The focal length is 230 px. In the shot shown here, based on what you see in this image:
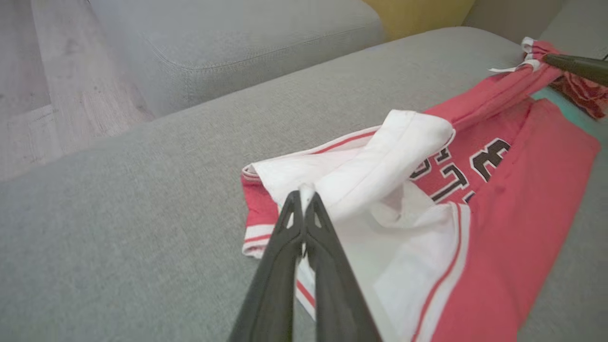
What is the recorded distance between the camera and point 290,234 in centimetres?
7.9

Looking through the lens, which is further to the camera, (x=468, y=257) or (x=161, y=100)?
(x=161, y=100)

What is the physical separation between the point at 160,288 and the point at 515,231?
28.2 centimetres

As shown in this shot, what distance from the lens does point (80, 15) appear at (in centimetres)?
107.8

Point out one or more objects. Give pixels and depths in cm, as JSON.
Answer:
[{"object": "garment", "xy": [513, 213], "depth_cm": 20.0}]

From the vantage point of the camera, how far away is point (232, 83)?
394 millimetres

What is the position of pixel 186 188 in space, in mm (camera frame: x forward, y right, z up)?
(196, -100, -7)

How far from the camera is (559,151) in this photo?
0.245 metres

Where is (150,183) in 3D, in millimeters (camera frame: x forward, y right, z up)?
(198, -132, -2)

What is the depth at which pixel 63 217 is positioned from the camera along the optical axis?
17.6 centimetres

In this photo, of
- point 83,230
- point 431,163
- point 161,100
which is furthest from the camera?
point 161,100

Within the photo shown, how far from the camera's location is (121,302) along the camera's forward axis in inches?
5.71

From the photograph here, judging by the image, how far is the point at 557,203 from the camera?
0.699 ft

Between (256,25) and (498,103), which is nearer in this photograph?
(498,103)

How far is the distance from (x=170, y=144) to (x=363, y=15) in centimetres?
55.0

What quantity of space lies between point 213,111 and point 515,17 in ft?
2.980

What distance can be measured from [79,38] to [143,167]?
129.4 centimetres

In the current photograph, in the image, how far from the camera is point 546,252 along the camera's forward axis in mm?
189
